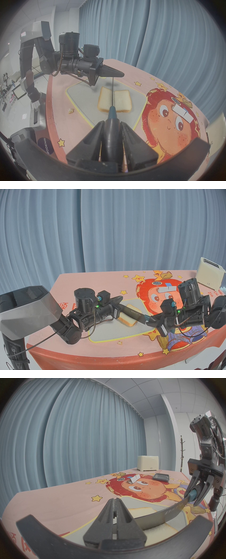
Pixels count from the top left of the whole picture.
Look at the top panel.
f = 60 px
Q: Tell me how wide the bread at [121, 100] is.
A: approximately 5.2 centimeters
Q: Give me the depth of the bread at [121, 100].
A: approximately 17.7 centimeters
